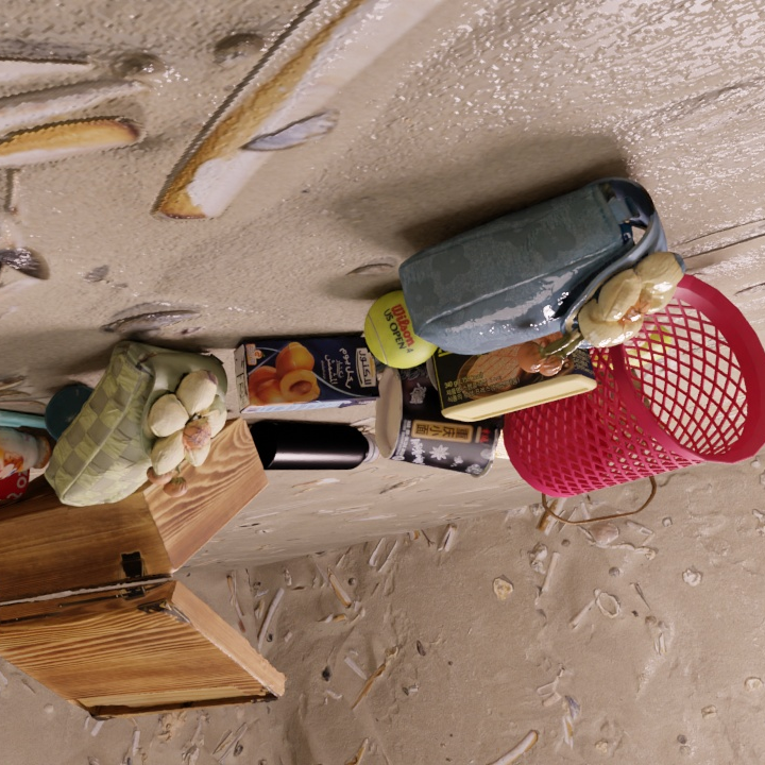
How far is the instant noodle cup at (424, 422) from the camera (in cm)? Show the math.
Edge pixels: (375, 421), (502, 421)
Actual size across the view ≈ 13.7 cm
Apparent size = 502 − 375 = 127 px
Focal length ≈ 970 px
Distance from the camera = focal length × actual size / apparent size = 970 × 13.7 / 127 = 104.6 cm
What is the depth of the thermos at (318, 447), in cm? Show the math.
Edge pixels: (254, 444), (372, 444)
Actual size across the view ≈ 15.8 cm
Apparent size = 372 − 254 = 118 px
Distance from the camera = focal length × actual size / apparent size = 970 × 15.8 / 118 = 129.9 cm
